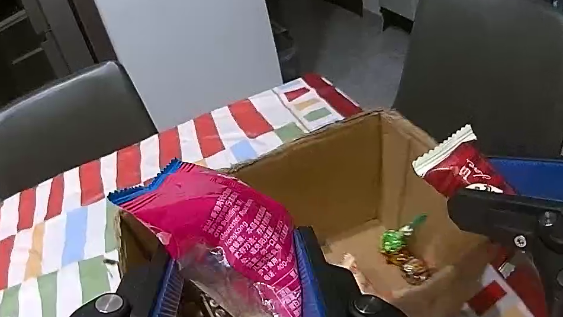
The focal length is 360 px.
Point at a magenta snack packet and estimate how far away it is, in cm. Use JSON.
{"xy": [224, 231], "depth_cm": 9.9}
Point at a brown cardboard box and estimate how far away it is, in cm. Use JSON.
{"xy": [346, 181], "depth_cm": 31.1}
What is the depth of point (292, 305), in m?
0.097
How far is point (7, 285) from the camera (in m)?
0.410
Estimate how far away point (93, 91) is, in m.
0.673
